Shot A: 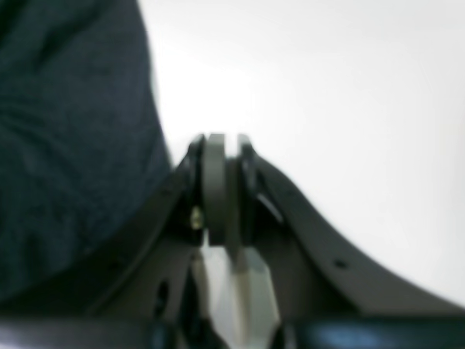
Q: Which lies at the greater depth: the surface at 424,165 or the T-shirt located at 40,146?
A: The T-shirt located at 40,146.
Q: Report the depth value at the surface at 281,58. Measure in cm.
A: It's roughly 12.1 centimeters from the lens.
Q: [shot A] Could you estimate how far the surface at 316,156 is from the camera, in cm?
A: I'd estimate 11.3 centimeters.
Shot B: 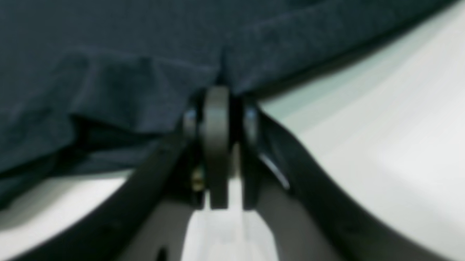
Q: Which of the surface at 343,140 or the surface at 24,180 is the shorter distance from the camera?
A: Closer: the surface at 343,140
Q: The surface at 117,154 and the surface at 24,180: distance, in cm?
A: 6.8 centimeters or so.
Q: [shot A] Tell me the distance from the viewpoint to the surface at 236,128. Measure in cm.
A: Estimated at 11.9 centimeters.
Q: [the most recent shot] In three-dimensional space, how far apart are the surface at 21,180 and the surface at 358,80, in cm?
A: roughly 20.1 centimeters
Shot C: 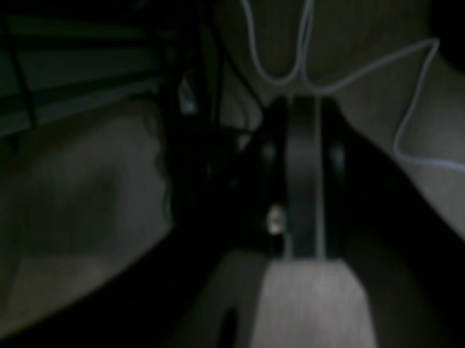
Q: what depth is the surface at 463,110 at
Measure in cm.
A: About 30.6 centimeters from the camera.
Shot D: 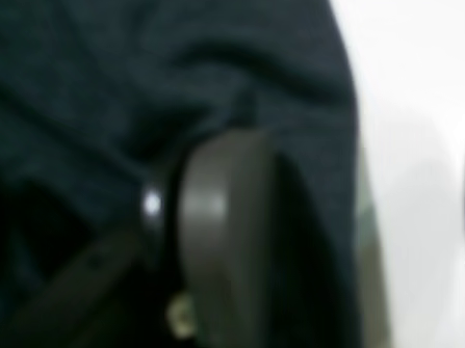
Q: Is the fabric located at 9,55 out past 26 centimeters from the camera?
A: No
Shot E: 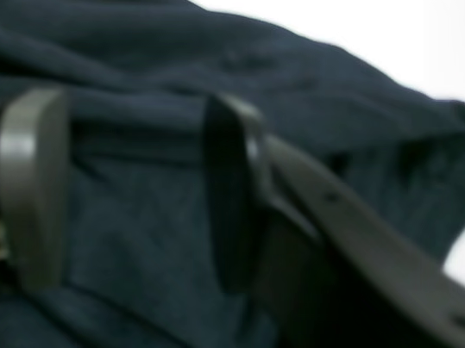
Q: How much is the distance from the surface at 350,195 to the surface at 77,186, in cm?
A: Roughly 9.3 centimeters.
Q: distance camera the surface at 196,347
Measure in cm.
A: I'd estimate 16.4 centimeters.
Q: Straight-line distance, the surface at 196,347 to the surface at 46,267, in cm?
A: Approximately 9.1 centimeters.
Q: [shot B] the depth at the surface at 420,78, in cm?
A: About 12.2 centimeters.
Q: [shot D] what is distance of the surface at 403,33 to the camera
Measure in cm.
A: Depth: 11.5 centimeters.
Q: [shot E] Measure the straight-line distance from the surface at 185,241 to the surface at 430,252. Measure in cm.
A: About 9.6 centimeters.
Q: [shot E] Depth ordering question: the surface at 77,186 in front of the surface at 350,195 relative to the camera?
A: No
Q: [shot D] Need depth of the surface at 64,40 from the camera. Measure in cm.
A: About 11.8 centimeters from the camera.
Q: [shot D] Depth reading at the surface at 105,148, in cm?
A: About 11.5 centimeters from the camera.
